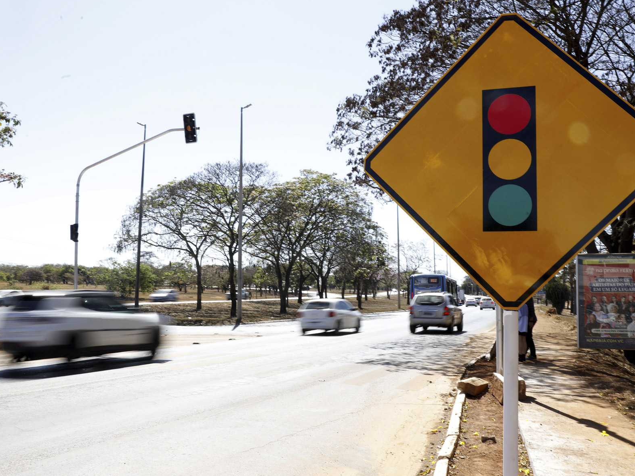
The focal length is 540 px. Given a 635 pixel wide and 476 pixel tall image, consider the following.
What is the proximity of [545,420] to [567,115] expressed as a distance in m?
5.53

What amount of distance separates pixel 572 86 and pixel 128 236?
114ft

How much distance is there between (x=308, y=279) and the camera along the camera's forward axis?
75.1 metres

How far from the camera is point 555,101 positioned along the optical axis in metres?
2.03

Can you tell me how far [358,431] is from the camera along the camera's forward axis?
6388mm

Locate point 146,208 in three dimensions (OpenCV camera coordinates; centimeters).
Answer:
(-1114, -192, 3455)

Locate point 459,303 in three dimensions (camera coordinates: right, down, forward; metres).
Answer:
(14.39, 6.66, 55.18)

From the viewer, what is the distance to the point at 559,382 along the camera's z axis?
9.40 metres

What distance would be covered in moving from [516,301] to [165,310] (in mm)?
35533

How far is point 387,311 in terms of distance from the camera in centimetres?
5482

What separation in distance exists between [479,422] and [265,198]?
2969 centimetres

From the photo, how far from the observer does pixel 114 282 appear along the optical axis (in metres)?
46.5

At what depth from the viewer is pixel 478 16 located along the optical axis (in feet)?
45.9

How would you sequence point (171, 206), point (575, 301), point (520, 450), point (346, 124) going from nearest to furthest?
point (520, 450) → point (575, 301) → point (346, 124) → point (171, 206)

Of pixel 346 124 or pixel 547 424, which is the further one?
pixel 346 124

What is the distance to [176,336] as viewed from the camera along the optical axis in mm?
19741

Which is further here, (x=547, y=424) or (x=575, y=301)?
(x=575, y=301)

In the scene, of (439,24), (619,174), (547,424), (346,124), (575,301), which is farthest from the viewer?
(346,124)

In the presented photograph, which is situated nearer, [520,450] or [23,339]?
[520,450]

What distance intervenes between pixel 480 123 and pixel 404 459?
14.2 feet

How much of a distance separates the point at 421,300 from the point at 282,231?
1683 cm

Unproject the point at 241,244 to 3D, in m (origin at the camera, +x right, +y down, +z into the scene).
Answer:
(-4.11, 0.32, 28.79)

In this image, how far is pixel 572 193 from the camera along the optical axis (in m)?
1.97
